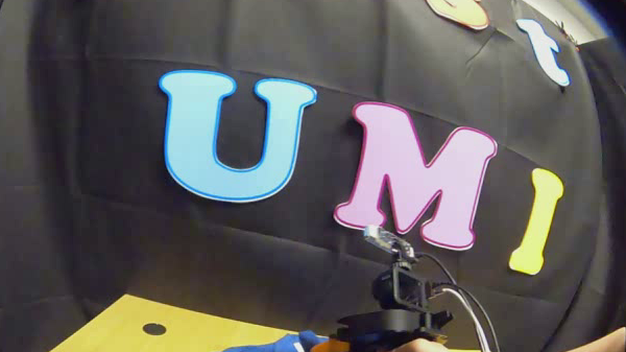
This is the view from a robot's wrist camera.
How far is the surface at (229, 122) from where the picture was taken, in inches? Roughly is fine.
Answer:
27 in or so.
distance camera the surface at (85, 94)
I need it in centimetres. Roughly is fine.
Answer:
Maybe 65 cm.
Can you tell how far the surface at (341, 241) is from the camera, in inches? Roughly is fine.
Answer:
Its depth is about 28 in.
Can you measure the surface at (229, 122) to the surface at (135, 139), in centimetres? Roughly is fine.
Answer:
It's about 22 cm.
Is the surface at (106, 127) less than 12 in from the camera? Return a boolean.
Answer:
False
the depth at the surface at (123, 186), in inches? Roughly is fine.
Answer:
Depth: 26 in.
